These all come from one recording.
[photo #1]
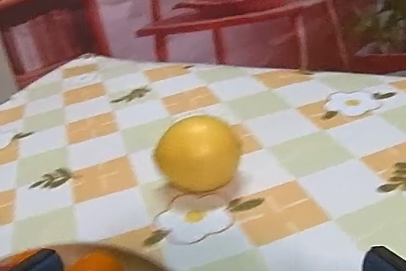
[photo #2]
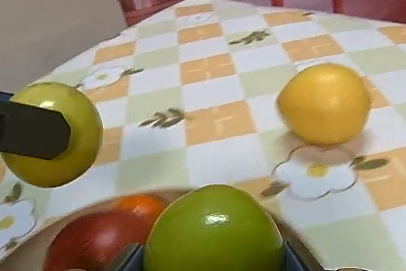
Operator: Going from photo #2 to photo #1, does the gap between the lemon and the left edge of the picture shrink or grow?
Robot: Shrink
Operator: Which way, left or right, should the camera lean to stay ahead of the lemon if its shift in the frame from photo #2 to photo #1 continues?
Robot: Left
